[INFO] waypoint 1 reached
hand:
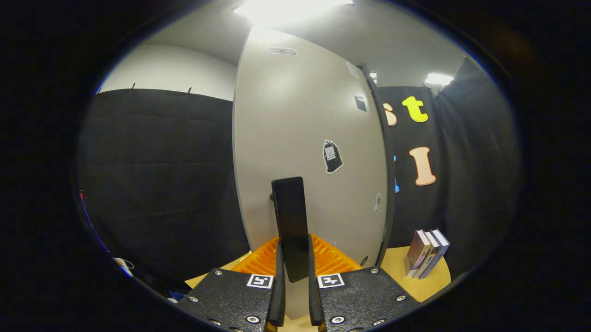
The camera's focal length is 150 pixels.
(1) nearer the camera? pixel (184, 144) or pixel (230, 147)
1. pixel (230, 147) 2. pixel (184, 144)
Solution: 2
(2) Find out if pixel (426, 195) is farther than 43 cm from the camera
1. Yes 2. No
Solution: 1
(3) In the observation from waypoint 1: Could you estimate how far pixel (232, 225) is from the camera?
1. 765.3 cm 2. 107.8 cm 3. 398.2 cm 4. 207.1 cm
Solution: 2
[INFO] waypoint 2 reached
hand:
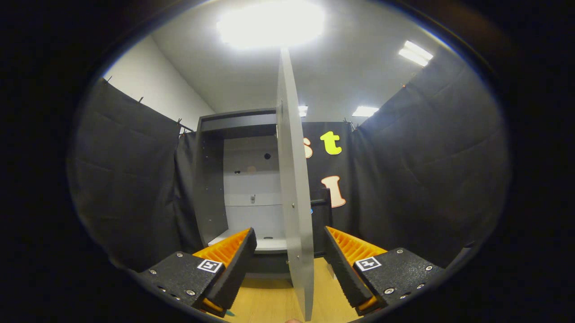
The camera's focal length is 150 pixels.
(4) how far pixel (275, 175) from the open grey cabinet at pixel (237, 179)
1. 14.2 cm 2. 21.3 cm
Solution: 2
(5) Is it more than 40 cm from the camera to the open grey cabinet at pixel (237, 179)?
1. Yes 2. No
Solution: 1
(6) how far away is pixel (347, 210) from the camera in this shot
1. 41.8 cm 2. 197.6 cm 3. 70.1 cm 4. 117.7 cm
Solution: 4
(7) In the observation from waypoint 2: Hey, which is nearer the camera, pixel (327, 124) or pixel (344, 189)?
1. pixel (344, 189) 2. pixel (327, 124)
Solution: 1
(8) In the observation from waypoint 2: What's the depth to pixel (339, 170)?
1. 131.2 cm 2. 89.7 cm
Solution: 1
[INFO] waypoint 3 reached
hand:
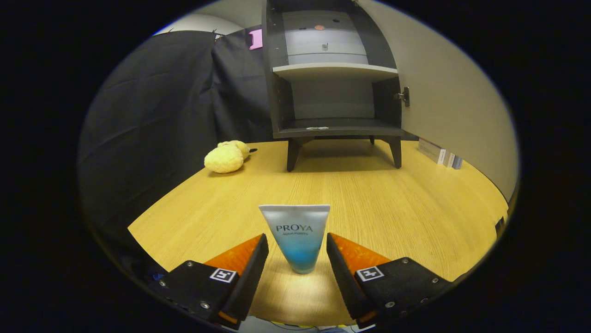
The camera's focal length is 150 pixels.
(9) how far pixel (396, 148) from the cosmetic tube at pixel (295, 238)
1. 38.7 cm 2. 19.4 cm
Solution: 1
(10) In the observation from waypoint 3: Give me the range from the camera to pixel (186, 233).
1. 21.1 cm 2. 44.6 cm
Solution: 1
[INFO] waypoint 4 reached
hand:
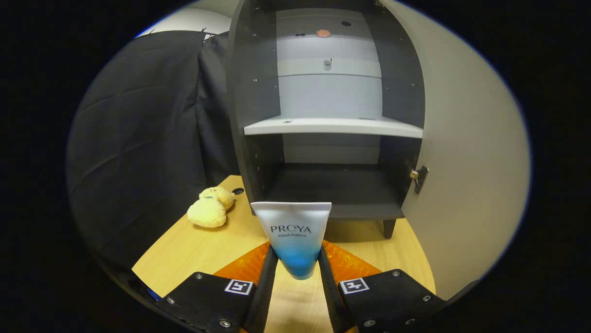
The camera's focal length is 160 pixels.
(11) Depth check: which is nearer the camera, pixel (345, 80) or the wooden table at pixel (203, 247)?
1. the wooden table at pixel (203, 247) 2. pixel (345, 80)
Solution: 1
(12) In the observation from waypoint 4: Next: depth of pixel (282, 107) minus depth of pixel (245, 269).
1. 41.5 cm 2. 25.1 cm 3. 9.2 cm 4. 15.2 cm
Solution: 1
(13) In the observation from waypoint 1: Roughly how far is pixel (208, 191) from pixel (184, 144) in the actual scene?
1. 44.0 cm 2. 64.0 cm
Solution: 1
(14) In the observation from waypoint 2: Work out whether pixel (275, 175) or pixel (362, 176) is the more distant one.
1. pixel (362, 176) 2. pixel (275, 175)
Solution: 1
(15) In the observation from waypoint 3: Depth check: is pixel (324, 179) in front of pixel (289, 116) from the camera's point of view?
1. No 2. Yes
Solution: 2
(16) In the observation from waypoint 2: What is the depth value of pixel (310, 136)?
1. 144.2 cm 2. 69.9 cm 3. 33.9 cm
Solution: 1
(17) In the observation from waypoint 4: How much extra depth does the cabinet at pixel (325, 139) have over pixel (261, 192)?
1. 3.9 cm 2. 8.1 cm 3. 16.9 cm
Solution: 3
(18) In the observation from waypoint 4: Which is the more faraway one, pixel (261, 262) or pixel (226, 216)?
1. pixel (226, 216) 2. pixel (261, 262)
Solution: 1
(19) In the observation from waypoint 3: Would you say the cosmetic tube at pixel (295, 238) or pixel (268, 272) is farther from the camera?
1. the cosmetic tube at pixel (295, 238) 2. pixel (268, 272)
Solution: 2
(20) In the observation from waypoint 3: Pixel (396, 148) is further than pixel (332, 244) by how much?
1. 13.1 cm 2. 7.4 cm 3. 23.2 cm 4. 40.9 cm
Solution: 3
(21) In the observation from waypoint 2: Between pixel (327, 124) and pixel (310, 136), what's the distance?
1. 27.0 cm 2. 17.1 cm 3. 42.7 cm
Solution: 1
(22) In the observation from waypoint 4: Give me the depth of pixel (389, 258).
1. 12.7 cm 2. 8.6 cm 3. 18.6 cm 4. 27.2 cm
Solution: 4
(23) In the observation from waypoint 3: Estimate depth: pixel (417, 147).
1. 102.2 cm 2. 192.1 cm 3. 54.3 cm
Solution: 3
